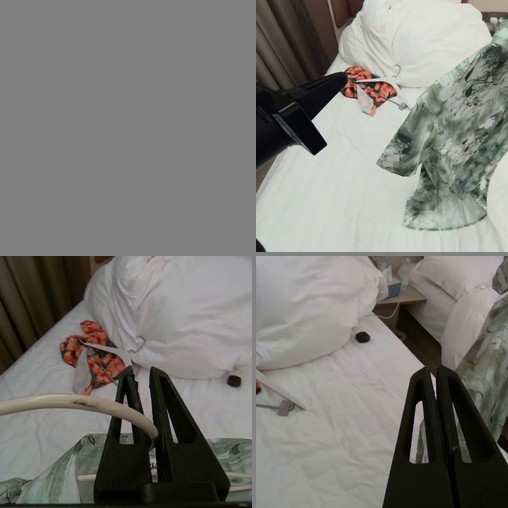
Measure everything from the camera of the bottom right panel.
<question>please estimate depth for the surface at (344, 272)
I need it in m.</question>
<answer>Around 1.130 m</answer>
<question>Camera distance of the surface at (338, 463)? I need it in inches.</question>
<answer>Around 30.0 in</answer>
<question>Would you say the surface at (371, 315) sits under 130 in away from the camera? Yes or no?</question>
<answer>Yes</answer>
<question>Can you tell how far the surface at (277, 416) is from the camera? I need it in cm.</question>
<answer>Around 86.4 cm</answer>
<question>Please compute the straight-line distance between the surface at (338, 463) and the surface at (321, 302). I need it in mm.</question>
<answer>Around 559 mm</answer>
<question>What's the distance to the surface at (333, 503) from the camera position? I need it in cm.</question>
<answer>Around 68.1 cm</answer>
